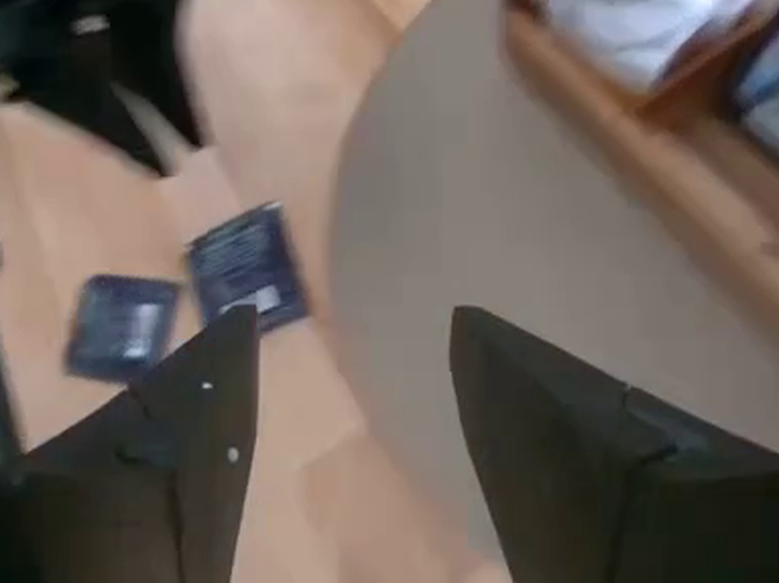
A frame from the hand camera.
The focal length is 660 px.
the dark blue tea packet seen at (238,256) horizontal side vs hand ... left
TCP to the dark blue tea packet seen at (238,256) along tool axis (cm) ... 26.1
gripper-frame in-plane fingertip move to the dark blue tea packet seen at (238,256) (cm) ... left by 4.6, down by 10.0
